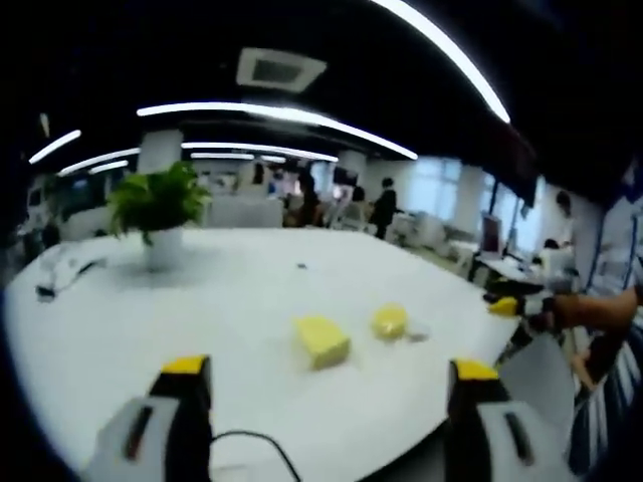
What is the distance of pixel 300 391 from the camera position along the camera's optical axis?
0.25 m

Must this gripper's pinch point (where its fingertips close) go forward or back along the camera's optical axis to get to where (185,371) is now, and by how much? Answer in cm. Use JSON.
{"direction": "back", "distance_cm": 4.9}

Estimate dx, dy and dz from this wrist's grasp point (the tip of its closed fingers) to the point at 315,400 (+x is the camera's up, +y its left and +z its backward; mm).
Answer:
(-137, 17, -118)

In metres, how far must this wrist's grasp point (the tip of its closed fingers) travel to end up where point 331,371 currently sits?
0.21

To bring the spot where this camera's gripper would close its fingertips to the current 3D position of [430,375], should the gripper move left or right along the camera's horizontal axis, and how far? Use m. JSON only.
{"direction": "right", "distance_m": 0.178}

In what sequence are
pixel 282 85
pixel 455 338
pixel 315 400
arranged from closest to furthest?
pixel 315 400, pixel 455 338, pixel 282 85

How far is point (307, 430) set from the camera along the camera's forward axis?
0.19 metres

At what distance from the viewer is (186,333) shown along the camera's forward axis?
0.30 meters

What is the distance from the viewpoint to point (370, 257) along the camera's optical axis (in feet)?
3.01

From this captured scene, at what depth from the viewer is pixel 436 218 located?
13.764 ft

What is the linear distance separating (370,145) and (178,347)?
6.18 m

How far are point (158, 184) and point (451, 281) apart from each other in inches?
42.46

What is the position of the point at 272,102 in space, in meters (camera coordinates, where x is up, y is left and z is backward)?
(2.880, 1.037, -2.903)

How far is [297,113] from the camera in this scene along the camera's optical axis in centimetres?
326.3

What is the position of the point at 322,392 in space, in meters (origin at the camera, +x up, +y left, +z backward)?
(-0.183, 0.011, -0.257)

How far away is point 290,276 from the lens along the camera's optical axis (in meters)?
0.61

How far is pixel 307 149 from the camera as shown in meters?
5.40

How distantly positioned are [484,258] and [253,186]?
2.57m

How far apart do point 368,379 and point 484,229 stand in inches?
36.41

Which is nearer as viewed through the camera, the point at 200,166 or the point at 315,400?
the point at 315,400

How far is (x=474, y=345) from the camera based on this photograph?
380mm

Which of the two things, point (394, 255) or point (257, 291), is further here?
point (394, 255)

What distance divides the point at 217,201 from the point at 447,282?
1288 mm

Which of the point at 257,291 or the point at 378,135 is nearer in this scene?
the point at 257,291

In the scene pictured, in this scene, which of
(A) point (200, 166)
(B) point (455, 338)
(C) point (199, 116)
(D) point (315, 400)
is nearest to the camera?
(D) point (315, 400)

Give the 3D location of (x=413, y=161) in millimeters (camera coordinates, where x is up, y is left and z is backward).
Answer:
(2705, -2231, -4869)

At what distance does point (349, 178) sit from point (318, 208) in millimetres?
1748
